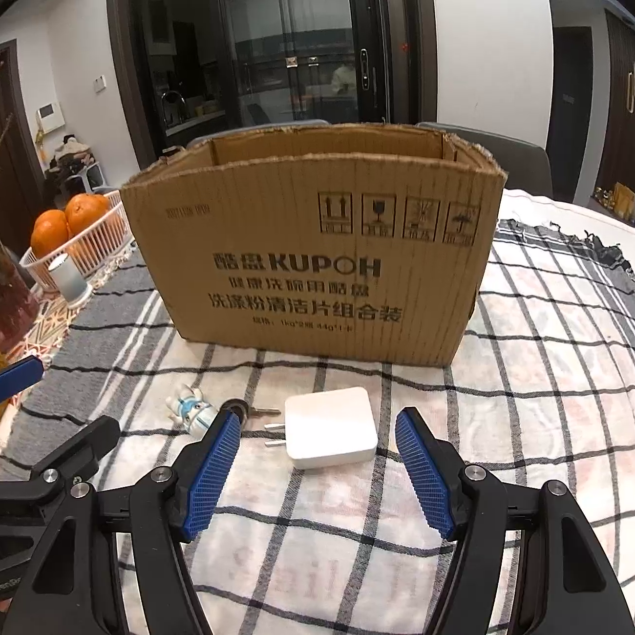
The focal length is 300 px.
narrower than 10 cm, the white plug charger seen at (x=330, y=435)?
Yes.

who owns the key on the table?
Can't tell from the photo, nothing visible shows who it belongs to.

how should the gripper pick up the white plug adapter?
Close the fingers on opposite sides of its white body and avoid squeezing or bending the metal prongs.

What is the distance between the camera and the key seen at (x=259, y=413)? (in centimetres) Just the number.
21.0

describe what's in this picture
A gripper with blue ridged pads faces a table with a checked cloth, holding a white plug adapter, a key with a small figurine, a cardboard box and a basket of orange fruit.

